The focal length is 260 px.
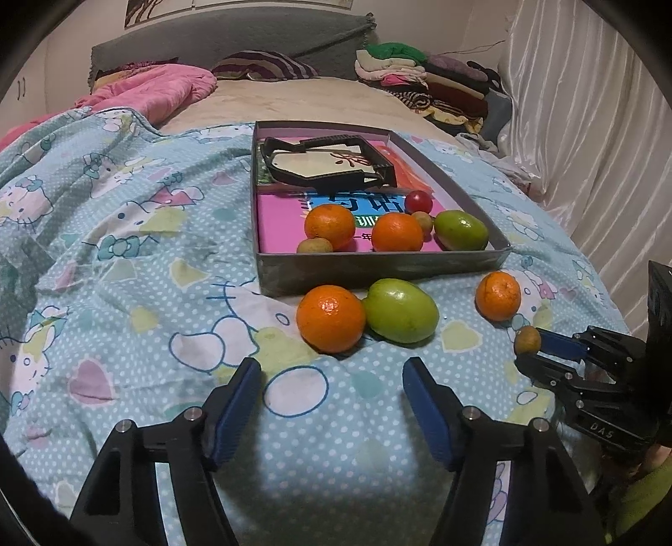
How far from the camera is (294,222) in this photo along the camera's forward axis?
0.21 metres

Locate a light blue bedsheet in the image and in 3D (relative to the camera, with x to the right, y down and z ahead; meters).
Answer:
(126, 252), at (-0.165, -0.033, 0.154)

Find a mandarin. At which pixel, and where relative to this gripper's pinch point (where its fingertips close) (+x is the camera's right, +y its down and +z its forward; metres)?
(331, 318), offset (-0.001, -0.022, 0.005)

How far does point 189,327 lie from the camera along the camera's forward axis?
5.21 inches

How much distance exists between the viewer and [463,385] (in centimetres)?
14.3

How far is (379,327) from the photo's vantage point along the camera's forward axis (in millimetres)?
152

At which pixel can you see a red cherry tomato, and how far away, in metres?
[418,202], 0.234 metres

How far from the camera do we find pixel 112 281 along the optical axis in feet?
0.43

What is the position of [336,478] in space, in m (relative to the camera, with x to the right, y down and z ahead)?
(0.001, 0.086, 0.098)

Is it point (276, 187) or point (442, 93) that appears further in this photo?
point (442, 93)

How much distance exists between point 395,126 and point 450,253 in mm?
529

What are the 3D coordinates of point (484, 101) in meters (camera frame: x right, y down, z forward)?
(1.046, -1.343, 1.183)

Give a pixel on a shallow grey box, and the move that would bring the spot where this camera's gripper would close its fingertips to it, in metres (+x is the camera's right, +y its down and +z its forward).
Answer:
(378, 269), offset (0.030, -0.051, 0.040)

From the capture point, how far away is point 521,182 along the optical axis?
104.2 cm

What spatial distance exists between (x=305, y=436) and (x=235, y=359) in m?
0.06

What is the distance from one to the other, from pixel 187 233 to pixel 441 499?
0.24 meters

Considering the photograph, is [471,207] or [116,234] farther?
[471,207]

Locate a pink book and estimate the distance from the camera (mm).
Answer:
[277,219], 211 mm

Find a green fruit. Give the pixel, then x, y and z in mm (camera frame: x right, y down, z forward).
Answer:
(401,311), at (40, 10, 147)

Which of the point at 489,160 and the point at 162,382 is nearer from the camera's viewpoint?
the point at 162,382

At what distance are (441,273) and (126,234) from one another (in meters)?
0.26

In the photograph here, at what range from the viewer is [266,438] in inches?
4.03

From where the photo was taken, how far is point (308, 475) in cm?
9.6
